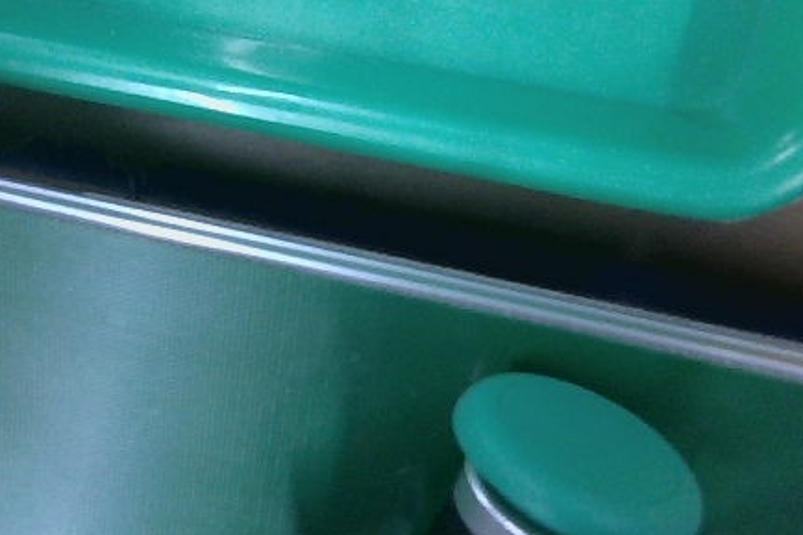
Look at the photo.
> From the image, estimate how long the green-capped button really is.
About 1.6 inches
